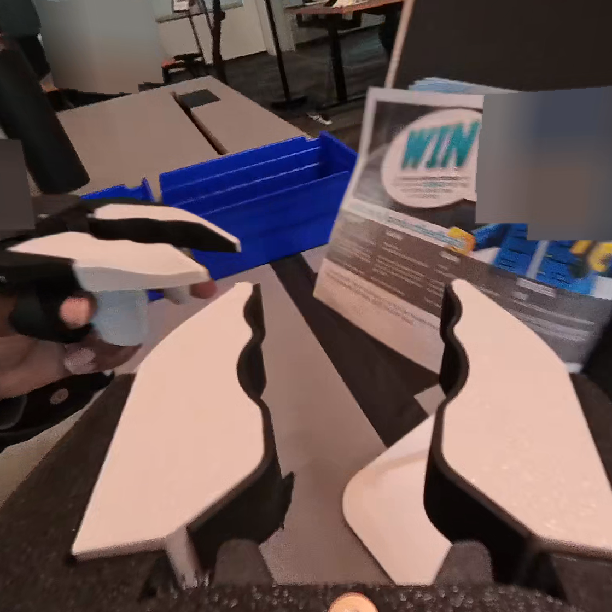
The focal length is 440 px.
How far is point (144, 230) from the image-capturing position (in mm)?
256

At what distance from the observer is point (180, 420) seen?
8.3cm

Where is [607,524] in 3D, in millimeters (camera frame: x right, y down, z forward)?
(44, 31, 58)

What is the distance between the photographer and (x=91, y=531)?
6.6 centimetres

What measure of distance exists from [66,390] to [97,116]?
4.649 feet

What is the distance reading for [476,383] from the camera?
85mm

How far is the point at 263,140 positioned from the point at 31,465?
728 mm

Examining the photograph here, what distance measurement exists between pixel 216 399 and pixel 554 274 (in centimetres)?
13.7

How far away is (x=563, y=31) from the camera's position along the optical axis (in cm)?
16.3

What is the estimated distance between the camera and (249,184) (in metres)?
0.769

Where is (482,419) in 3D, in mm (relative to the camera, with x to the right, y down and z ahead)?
(33, 21, 77)

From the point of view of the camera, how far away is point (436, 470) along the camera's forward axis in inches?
2.77

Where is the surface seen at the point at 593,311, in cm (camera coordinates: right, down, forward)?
(10.4, 0.2, 14.8)

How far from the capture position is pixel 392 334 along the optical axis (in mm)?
222

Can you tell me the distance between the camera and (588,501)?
0.062 metres
